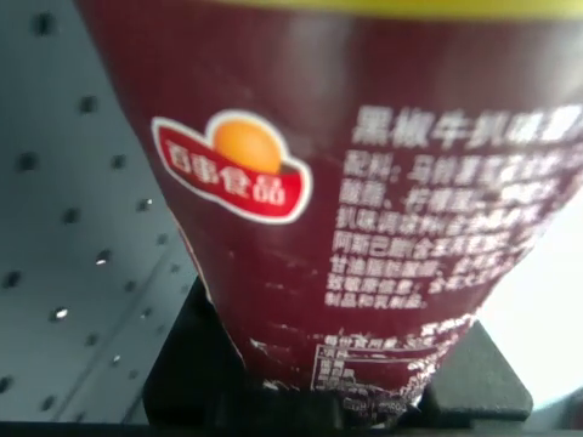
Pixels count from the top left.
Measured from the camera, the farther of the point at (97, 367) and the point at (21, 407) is the point at (97, 367).
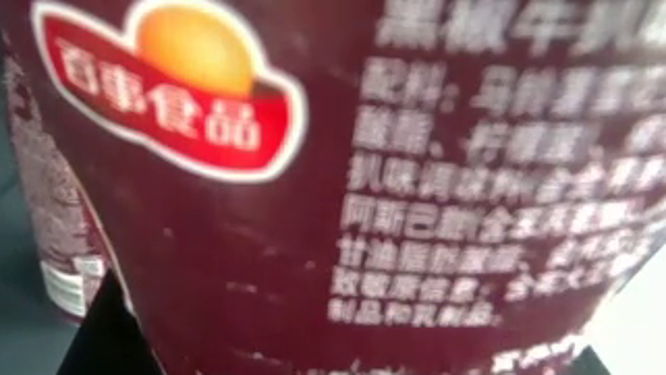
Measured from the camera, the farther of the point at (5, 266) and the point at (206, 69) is the point at (5, 266).
